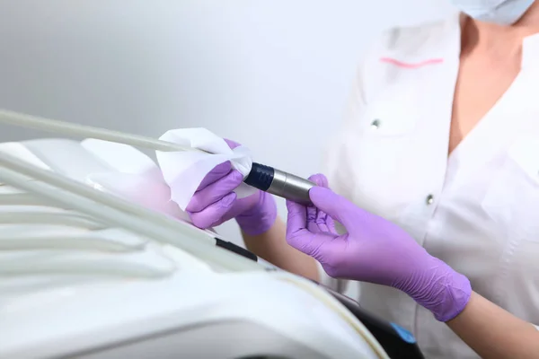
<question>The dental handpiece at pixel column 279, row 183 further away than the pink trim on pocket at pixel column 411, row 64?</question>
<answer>No.</answer>
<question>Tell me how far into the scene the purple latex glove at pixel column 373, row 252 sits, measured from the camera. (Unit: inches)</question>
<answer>About 25.4 inches.</answer>
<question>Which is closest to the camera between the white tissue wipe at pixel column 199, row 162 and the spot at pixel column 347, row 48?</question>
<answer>The white tissue wipe at pixel column 199, row 162.</answer>
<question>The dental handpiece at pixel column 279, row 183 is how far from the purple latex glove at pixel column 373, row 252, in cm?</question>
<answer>About 10.7 centimetres.</answer>
